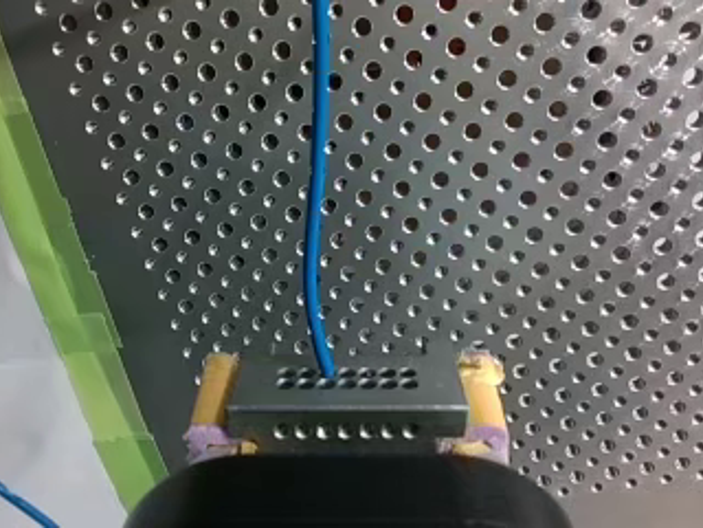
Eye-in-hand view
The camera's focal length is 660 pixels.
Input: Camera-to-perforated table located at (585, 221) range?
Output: approx. 33.9 centimetres
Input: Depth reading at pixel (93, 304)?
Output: approx. 38.8 centimetres
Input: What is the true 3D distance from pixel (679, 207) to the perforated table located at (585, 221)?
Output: approx. 4.4 centimetres
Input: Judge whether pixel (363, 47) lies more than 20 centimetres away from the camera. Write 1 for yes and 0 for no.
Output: 1
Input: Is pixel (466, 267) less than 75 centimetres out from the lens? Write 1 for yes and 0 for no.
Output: 1
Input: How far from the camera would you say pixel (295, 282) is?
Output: approx. 36.8 centimetres
